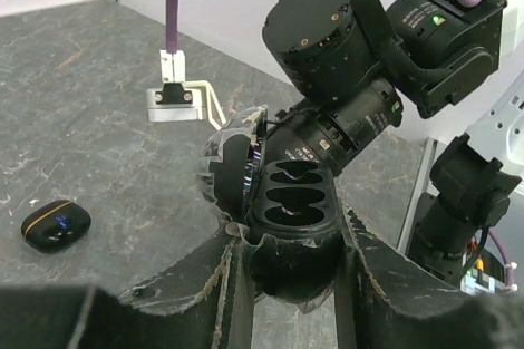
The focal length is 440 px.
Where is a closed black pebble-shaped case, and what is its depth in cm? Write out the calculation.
Location: (55, 224)
Edges: (43, 206), (68, 245)
Apparent size = sqrt((68 - 43)^2 + (245 - 206)^2) = 46 px
Physical size: about 4.2 cm
Distance = focal length * physical size / apparent size = 440 * 4.2 / 46 = 40.2 cm
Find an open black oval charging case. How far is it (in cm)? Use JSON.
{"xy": [297, 204], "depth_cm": 13.8}
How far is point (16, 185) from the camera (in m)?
0.435
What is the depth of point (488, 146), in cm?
46.8
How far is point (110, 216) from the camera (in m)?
0.442
